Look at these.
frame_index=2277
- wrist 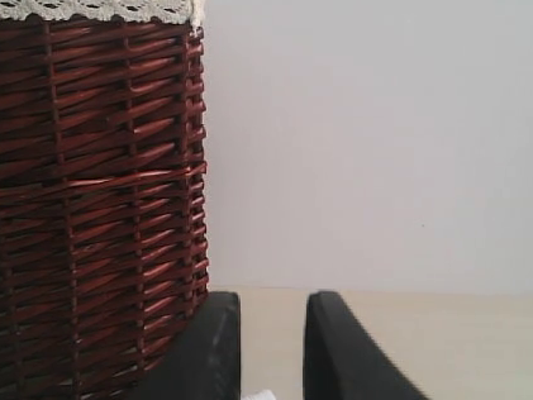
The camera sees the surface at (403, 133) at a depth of twenty-three inches.
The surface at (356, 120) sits twenty-three inches from the camera.
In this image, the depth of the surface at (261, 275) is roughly twenty-six inches.
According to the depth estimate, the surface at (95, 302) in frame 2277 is fifteen inches from the camera.
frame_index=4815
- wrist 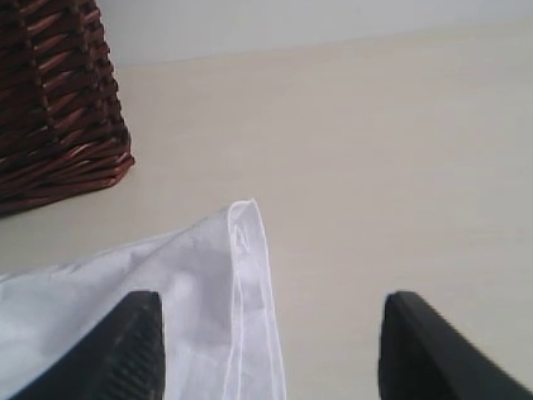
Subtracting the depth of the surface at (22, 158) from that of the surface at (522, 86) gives four inches.
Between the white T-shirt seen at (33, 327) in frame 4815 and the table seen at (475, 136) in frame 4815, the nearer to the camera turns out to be the white T-shirt.
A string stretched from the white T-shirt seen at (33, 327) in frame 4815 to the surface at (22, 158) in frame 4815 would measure six inches.
